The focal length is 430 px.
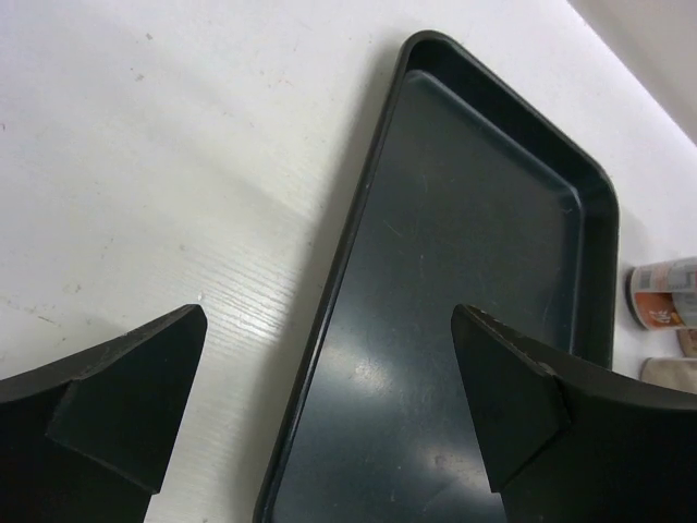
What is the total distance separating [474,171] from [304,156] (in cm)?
14.0

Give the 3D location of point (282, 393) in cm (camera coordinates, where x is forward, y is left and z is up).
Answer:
(21.1, 2.9, -6.3)

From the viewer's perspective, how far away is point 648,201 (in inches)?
17.74

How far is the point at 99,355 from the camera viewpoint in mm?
98

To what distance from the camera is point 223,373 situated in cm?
19.9

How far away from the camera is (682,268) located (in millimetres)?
353

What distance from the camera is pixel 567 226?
36.4 cm

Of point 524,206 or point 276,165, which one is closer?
point 276,165

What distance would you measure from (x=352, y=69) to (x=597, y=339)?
27.1cm

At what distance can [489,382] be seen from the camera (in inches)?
4.41

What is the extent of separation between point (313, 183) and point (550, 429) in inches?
7.46

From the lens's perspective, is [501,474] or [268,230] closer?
[501,474]

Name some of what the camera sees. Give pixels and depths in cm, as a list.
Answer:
- black tray [479, 218]: 30.8 cm

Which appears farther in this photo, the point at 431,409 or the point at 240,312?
the point at 431,409

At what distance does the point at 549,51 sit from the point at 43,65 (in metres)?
0.415

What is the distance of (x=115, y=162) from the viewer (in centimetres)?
19.2

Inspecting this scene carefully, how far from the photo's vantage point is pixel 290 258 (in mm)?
226

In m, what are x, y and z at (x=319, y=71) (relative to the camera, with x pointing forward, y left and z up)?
(0.259, 0.013, 0.120)
